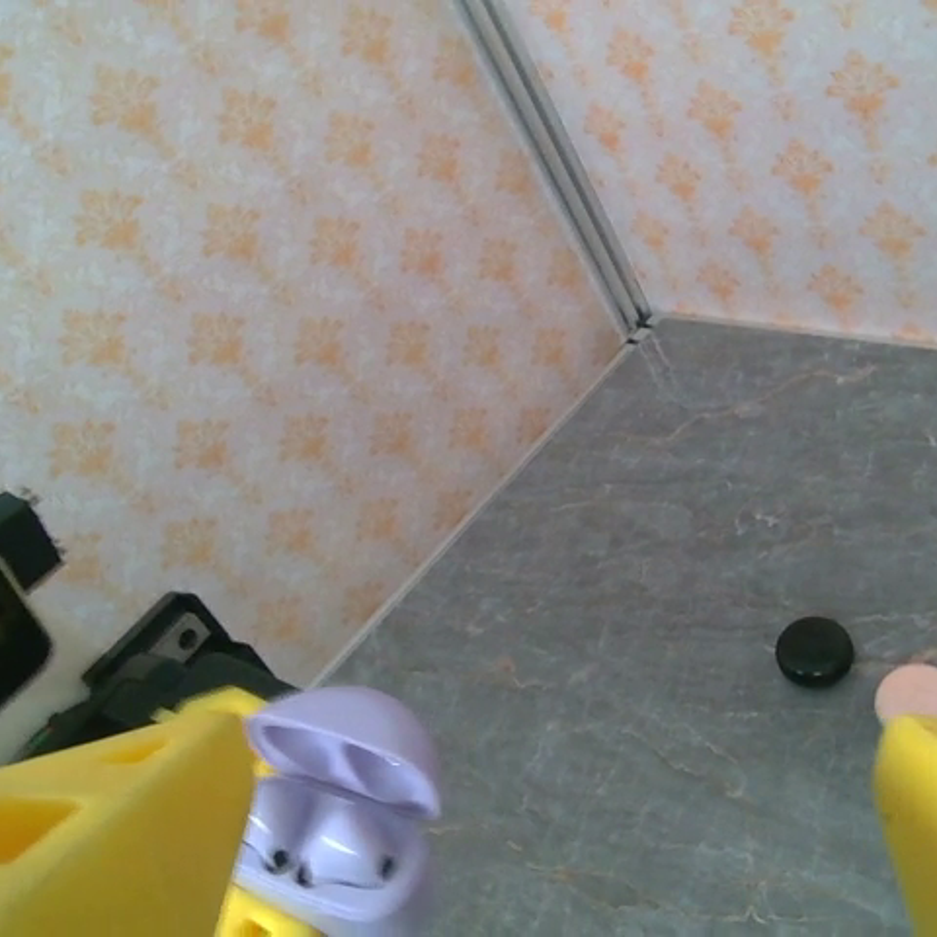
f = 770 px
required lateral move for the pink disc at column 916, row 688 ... right
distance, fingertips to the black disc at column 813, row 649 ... 43.8 centimetres
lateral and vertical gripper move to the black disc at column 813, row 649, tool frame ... right 16.1 centimetres and down 25.1 centimetres
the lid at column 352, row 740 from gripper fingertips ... 7.4 centimetres
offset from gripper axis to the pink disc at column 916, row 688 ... right 20.6 centimetres and down 24.0 centimetres
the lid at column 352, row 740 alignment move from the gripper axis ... left 4.2 centimetres and down 4.3 centimetres
